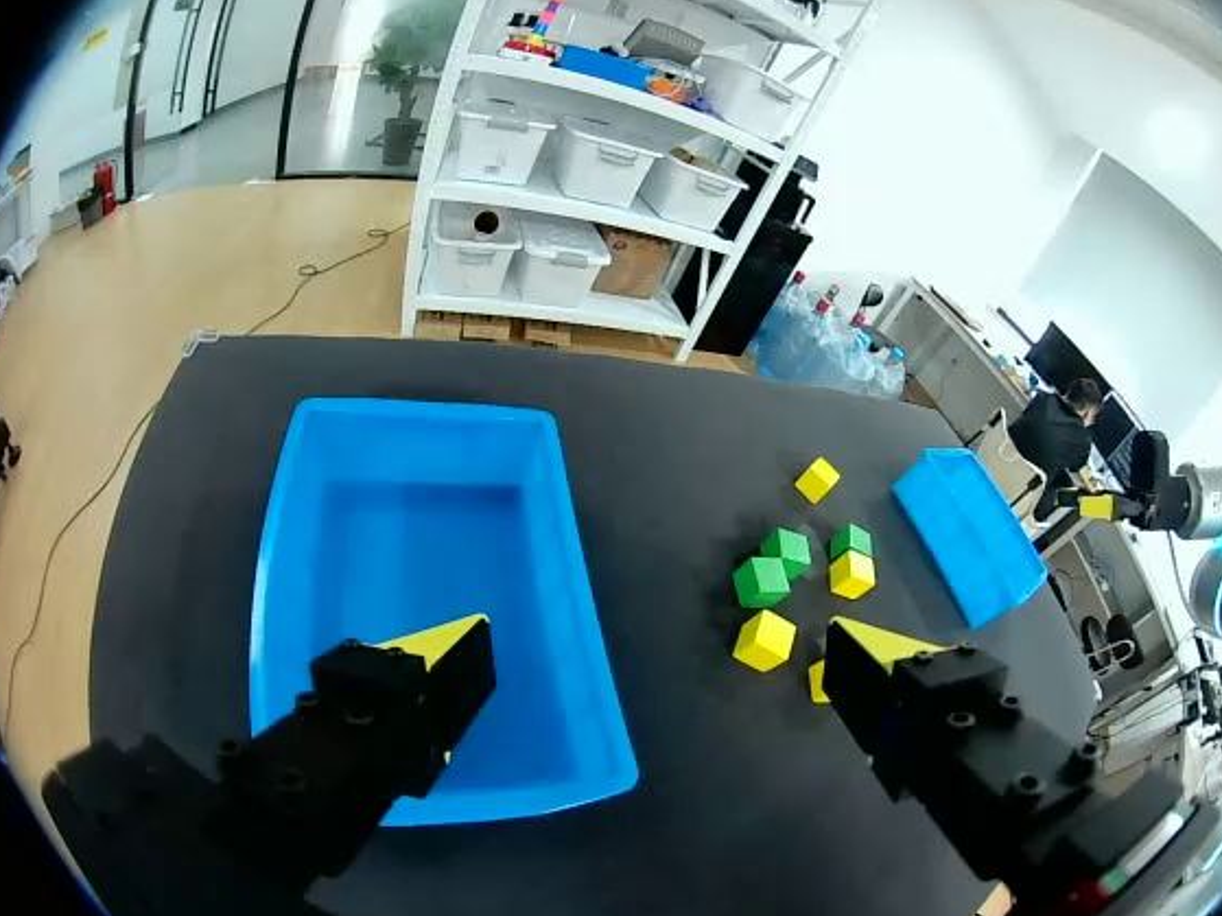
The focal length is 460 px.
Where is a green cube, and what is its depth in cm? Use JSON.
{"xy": [759, 582], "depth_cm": 32.8}
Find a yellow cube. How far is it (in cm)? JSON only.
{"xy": [764, 637], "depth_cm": 29.5}
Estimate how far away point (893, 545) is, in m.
0.470
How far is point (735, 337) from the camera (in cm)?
206.7
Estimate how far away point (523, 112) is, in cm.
114.2
